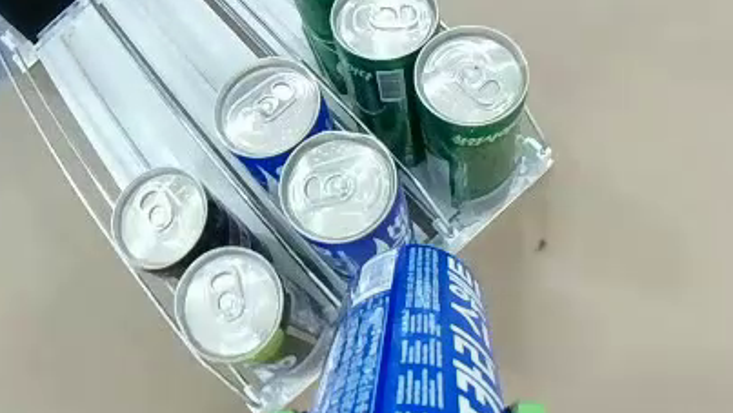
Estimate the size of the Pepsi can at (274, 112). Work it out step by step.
Real size ≈ 5.1 cm
Edges: (234, 153), (313, 75)
Size in pixels = √((313 − 234)² + (153 − 75)²) = 111 px
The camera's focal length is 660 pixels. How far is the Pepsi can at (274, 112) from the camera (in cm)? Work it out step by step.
Depth = focal length × real size ÷ size in pixels = 660 × 5.1 ÷ 111 = 30.3 cm
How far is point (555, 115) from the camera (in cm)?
43.2
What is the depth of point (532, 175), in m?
0.411
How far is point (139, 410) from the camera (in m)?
0.401
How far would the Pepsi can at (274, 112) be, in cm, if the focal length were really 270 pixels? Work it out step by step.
Depth = focal length × real size ÷ size in pixels = 270 × 5.1 ÷ 111 = 12.4 cm
